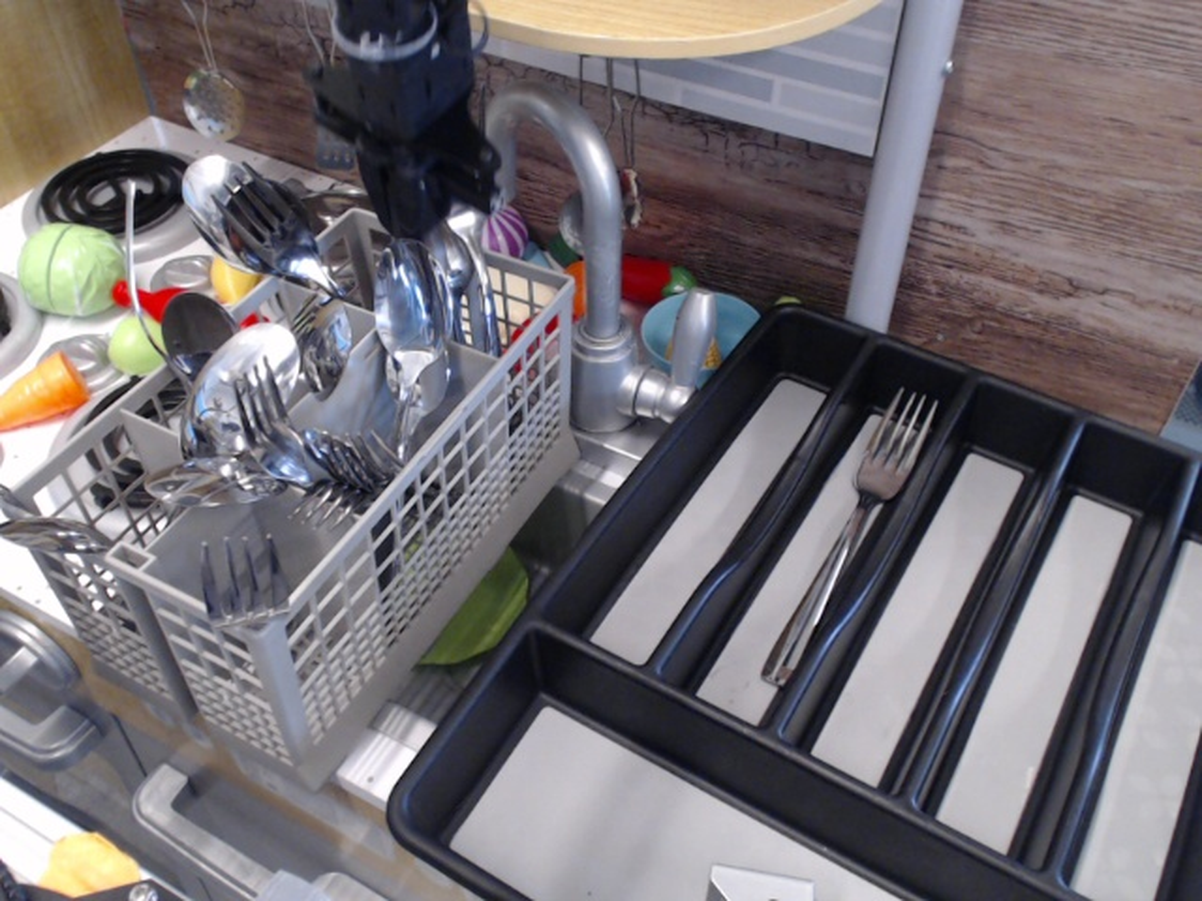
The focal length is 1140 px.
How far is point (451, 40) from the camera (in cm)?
46.8
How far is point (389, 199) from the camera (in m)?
0.528
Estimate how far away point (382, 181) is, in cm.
51.4
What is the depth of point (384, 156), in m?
0.506
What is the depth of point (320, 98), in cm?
50.9
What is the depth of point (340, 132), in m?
0.515
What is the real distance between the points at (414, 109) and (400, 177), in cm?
3.7
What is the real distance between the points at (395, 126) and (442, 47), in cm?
3.8
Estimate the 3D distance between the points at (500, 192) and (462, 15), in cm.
7.3
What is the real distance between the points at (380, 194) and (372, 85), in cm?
6.3
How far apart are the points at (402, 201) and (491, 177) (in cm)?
5.0
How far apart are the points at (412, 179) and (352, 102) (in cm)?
4.1
